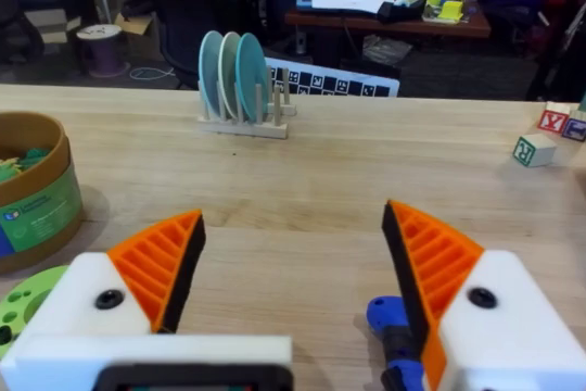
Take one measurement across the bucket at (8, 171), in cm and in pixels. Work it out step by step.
Real size ≈ 15.7 cm
Endpoints: (8, 112), (8, 272)
Size in pixels = 272 − 112 = 160 px
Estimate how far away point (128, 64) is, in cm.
302.2
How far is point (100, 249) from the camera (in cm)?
38.5
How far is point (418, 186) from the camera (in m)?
0.461
